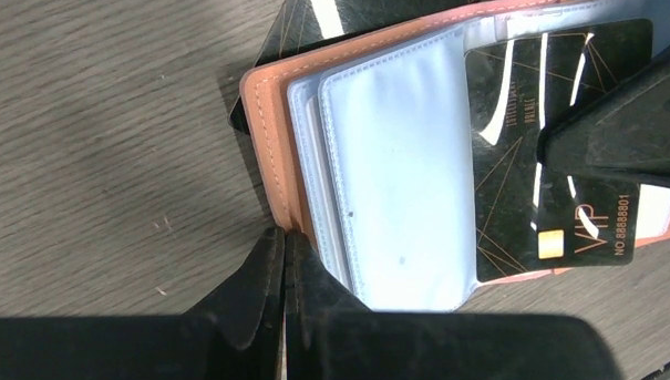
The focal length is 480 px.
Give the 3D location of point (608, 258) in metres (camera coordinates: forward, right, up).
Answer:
(0.176, 0.095, -0.024)

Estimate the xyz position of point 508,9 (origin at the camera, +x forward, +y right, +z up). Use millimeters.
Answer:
(145, 51, 53)

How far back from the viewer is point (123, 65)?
0.116 m

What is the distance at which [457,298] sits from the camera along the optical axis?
0.555 feet

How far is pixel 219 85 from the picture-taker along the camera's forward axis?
128mm

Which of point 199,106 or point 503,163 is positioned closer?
point 199,106

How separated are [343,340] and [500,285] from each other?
0.180m

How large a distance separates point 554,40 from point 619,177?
46 mm

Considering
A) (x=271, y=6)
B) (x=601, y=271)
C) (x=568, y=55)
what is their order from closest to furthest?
(x=271, y=6)
(x=568, y=55)
(x=601, y=271)

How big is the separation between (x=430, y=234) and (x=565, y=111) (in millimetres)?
57

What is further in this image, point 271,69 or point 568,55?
point 568,55

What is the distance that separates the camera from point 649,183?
0.494ft

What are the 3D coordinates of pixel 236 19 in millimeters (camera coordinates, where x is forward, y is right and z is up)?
(124, -26, 45)

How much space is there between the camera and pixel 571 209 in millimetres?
167

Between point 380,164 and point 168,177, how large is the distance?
2.37 inches

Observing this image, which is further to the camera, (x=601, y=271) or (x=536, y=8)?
(x=601, y=271)

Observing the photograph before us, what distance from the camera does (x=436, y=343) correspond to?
3.4 centimetres

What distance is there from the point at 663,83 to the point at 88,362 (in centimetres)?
15.7

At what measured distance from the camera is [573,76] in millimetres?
152

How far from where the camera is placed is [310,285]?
0.319 feet

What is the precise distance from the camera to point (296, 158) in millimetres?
132

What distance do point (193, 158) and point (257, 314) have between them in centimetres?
6.4

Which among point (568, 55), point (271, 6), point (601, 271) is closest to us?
point (271, 6)
